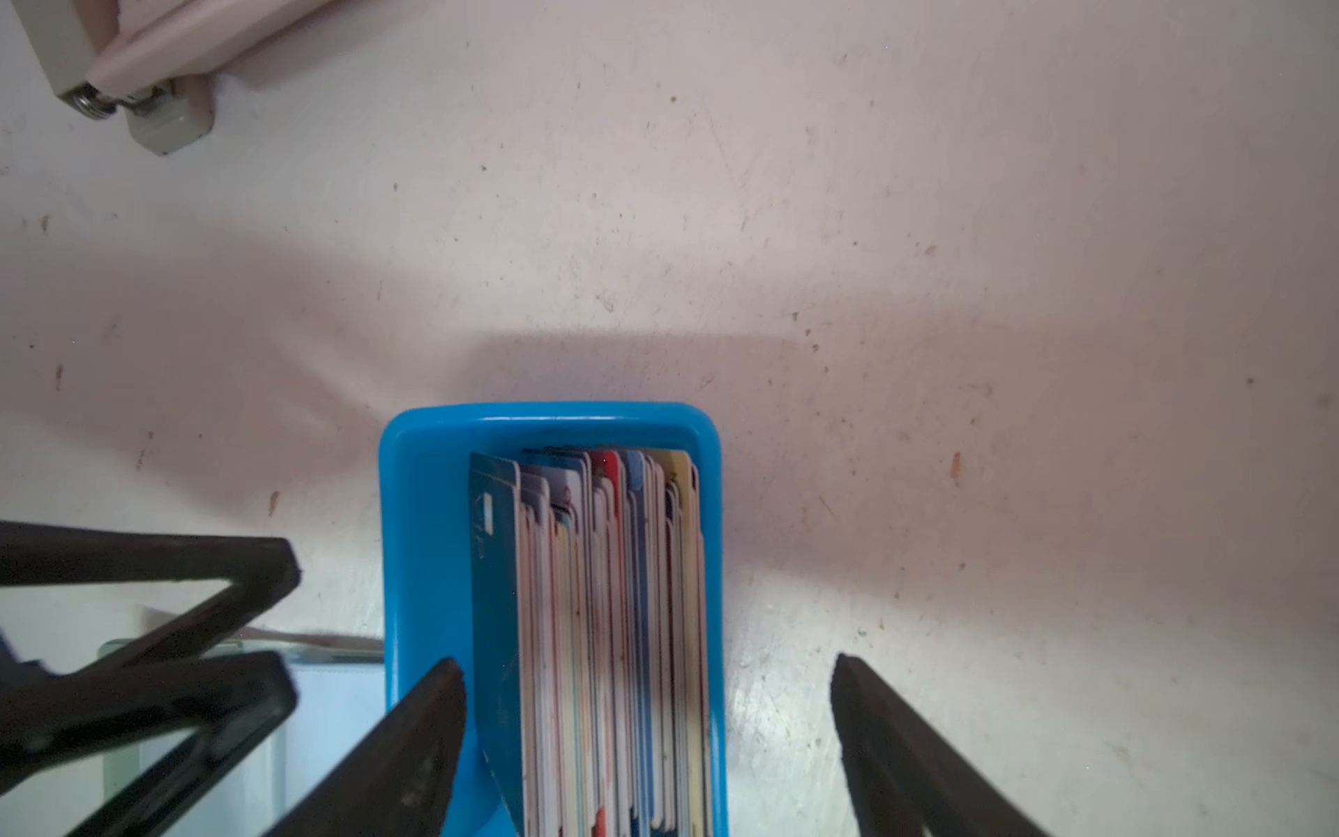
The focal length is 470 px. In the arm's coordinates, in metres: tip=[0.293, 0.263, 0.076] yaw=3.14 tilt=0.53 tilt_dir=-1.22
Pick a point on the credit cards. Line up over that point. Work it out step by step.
Credit cards: at (609, 616)
Spot straight below the gripper: (654, 639)
Offset right in the image ≈ -0.011 m
Offset up in the image ≈ 0.005 m
Image right, in the arm's axes = (cos(yaw), sin(yaw)) = (cos(3.14), sin(3.14)) = (-1.000, 0.002)
Image up, in the arm's axes = (-sin(yaw), cos(yaw)) = (-0.002, -1.000)
Move = offset right · image right + offset up · image up = -0.011 · (-1.000, 0.002) + 0.005 · (-0.002, -1.000) = (0.011, -0.005) m
New position = tip + move = (0.293, 0.263) + (0.011, -0.005) = (0.304, 0.258) m
Distance to move = √(0.011² + (-0.005)²) = 0.012 m
Lined up already (within 0.02 m)? 0.012 < 0.02, so yes
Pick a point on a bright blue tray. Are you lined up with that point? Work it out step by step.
Bright blue tray: at (427, 543)
Spot straight below the gripper: (654, 639)
Offset right in the image ≈ -0.069 m
Offset up in the image ≈ 0.018 m
Image right, in the arm's axes = (cos(yaw), sin(yaw)) = (cos(3.14), sin(3.14)) = (-1.000, 0.002)
Image up, in the arm's axes = (-sin(yaw), cos(yaw)) = (-0.002, -1.000)
Move = offset right · image right + offset up · image up = -0.069 · (-1.000, 0.002) + 0.018 · (-0.002, -1.000) = (0.069, -0.018) m
New position = tip + move = (0.293, 0.263) + (0.069, -0.018) = (0.362, 0.245) m
Distance to move = √(0.069² + (-0.018)²) = 0.071 m
Lined up (within 0.02 m)? 0.071 ≥ 0.02, so no
